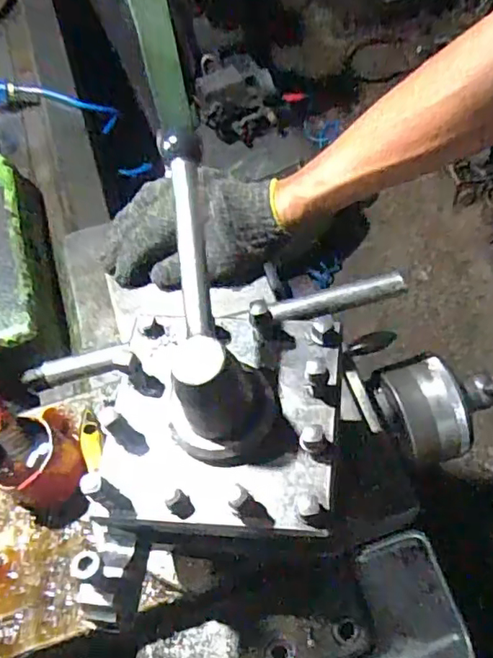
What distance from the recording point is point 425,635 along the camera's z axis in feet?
1.465

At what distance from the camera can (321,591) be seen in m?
0.463

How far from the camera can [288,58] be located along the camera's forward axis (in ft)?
6.171

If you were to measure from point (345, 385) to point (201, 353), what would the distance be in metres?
0.229

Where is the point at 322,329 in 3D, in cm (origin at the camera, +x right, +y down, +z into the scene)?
(5.0, 0.3, 34.9)

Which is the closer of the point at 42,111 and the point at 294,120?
the point at 42,111

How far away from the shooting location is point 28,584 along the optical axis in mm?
459

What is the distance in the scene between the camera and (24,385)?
0.652 metres

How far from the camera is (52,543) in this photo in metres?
0.473

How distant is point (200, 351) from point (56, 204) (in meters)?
0.585

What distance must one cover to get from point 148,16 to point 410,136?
3.039 ft

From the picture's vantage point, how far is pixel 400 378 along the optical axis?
518 mm

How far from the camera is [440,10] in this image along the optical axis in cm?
187.6

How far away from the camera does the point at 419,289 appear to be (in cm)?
153.9

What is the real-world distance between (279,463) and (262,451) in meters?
0.012

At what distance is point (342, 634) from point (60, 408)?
0.327 m

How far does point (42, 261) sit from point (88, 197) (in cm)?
22.3

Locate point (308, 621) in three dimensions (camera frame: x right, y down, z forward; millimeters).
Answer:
(55, 253, 450)

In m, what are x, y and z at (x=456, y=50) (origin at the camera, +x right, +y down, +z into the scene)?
(0.132, -0.168, 0.357)
